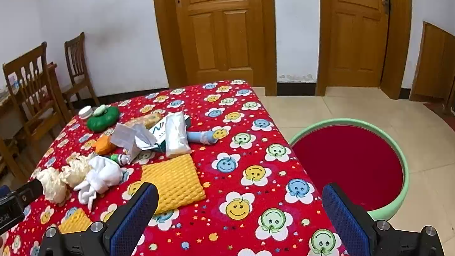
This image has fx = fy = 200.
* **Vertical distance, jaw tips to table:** 3.2 inches.
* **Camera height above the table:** 7.3 inches.
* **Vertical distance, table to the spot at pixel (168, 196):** 0.7 inches.
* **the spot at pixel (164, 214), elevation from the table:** 0.0 inches.
